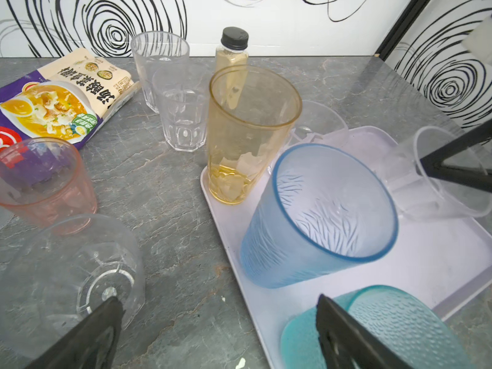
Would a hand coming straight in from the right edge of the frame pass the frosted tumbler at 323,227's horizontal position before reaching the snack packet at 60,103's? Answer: yes
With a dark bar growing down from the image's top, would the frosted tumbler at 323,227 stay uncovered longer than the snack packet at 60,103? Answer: yes
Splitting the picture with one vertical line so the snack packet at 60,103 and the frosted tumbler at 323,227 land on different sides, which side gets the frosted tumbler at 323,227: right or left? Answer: right
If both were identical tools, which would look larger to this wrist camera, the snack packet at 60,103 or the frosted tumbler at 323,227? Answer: the frosted tumbler
